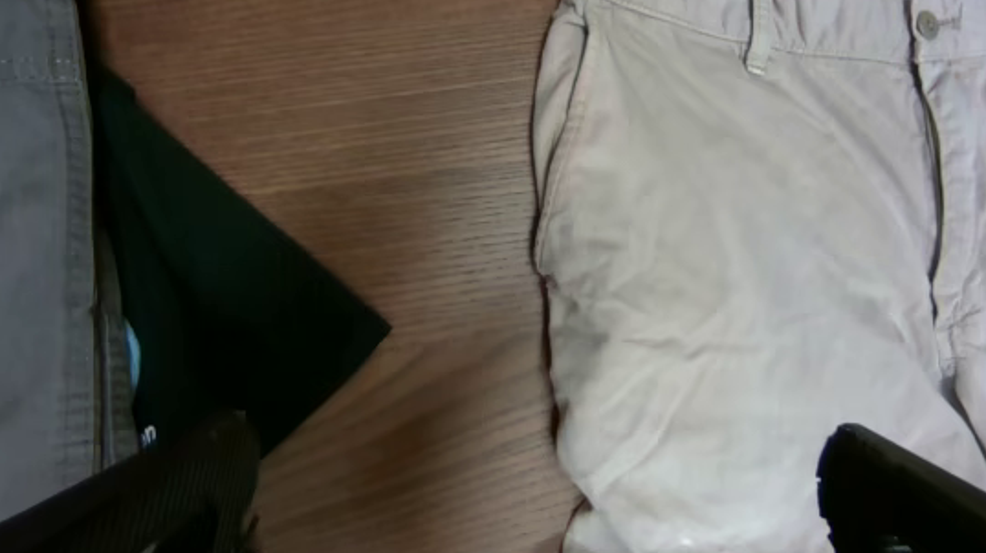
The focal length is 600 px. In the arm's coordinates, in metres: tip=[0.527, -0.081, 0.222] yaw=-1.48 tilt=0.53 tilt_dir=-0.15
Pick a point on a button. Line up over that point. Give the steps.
Button: pixel (926, 21)
Going straight down, the gripper lands at: (482, 319)
Gap right in the image: about 0.268 m
Gap up in the image: about 0.181 m
Image right, in the arm's axes = (cos(yaw), sin(yaw)) = (cos(-1.48), sin(-1.48)) = (0.091, -0.996)
Image up, in the arm's axes = (-sin(yaw), cos(yaw)) = (0.996, 0.091)
Move = gap right * image right + gap up * image up = 0.268 * (0.091, -0.996) + 0.181 * (0.996, 0.091) = (0.205, -0.250) m
New position = tip + move = (0.527, -0.081) + (0.205, -0.250) = (0.732, -0.331) m
Distance to move = sqrt(0.205^2 + (-0.250)^2) = 0.323 m
Lined up before the move (within 0.02 m)? 0.323 >= 0.02, so no
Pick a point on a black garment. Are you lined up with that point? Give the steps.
Black garment: pixel (257, 332)
Going straight down, the gripper lands at: (482, 319)
Gap right in the image: about -0.114 m
Gap up in the image: about -0.006 m
Image right, in the arm's axes = (cos(yaw), sin(yaw)) = (cos(-1.48), sin(-1.48)) = (0.091, -0.996)
Image up, in the arm's axes = (-sin(yaw), cos(yaw)) = (0.996, 0.091)
Move = gap right * image right + gap up * image up = -0.114 * (0.091, -0.996) + (-0.006) * (0.996, 0.091) = (-0.016, 0.113) m
New position = tip + move = (0.527, -0.081) + (-0.016, 0.113) = (0.511, 0.032) m
Distance to move = sqrt((-0.016)^2 + 0.113^2) = 0.114 m
Lined up (within 0.02 m)? 0.114 >= 0.02, so no
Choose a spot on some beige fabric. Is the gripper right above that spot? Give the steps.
Beige fabric: pixel (831, 233)
Going straight down, the gripper lands at: (482, 319)
Gap right in the image: about 0.203 m
Gap up in the image: about 0.050 m
Image right, in the arm's axes = (cos(yaw), sin(yaw)) = (cos(-1.48), sin(-1.48)) = (0.091, -0.996)
Image up, in the arm's axes = (-sin(yaw), cos(yaw)) = (0.996, 0.091)
Move = gap right * image right + gap up * image up = 0.203 * (0.091, -0.996) + 0.050 * (0.996, 0.091) = (0.068, -0.198) m
New position = tip + move = (0.527, -0.081) + (0.068, -0.198) = (0.595, -0.279) m
Distance to move = sqrt(0.068^2 + (-0.198)^2) = 0.209 m
Lined up (within 0.02 m)? 0.209 >= 0.02, so no
